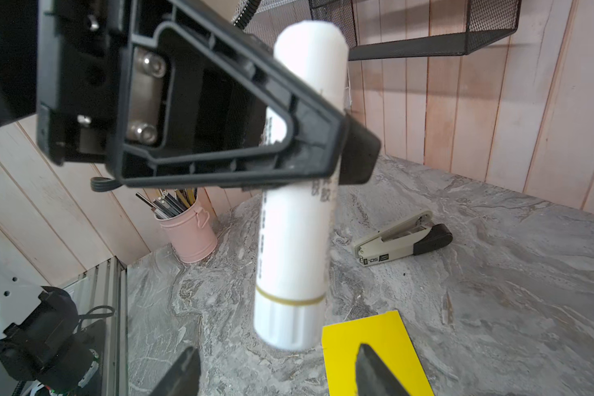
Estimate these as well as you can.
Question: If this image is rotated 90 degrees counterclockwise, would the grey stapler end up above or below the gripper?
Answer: Above.

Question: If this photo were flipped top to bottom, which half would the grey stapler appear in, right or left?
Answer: Right.

